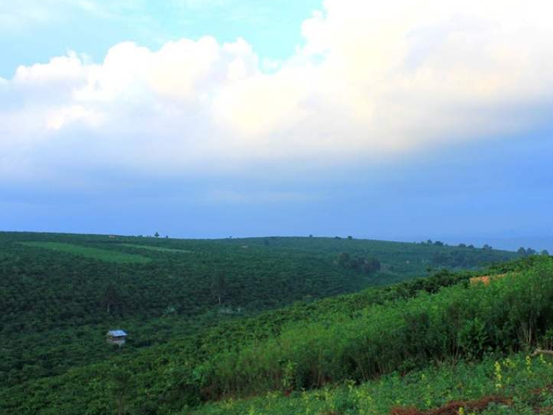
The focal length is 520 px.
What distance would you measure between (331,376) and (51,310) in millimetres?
49454

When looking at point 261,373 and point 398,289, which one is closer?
point 261,373

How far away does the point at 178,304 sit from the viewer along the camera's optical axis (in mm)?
65967

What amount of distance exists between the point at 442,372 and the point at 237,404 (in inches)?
283

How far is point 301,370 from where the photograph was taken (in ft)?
53.0

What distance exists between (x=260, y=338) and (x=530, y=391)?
60.7 ft

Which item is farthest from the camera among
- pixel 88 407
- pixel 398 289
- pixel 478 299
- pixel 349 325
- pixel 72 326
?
pixel 72 326

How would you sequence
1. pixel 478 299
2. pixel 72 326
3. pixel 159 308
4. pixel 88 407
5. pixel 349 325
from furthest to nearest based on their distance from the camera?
pixel 159 308, pixel 72 326, pixel 88 407, pixel 349 325, pixel 478 299

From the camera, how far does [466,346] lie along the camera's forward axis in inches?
495

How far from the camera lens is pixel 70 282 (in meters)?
68.1

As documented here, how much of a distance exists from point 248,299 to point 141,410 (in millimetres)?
51124

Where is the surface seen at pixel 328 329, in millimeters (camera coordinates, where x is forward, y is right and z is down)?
(18408, 1886, 4355)

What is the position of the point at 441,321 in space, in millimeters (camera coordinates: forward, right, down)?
(13611, 4455, 3072)

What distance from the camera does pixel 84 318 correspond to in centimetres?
5753

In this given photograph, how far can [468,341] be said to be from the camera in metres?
12.6

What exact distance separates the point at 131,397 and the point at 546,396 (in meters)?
16.7

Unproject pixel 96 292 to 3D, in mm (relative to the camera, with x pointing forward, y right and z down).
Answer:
(65489, -21934, 10412)

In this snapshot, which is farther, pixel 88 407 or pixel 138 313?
pixel 138 313

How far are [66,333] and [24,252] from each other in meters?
38.6

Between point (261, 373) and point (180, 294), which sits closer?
point (261, 373)

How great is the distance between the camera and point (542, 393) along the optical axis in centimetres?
728

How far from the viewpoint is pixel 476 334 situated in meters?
12.5

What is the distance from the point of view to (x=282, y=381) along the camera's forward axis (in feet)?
54.4
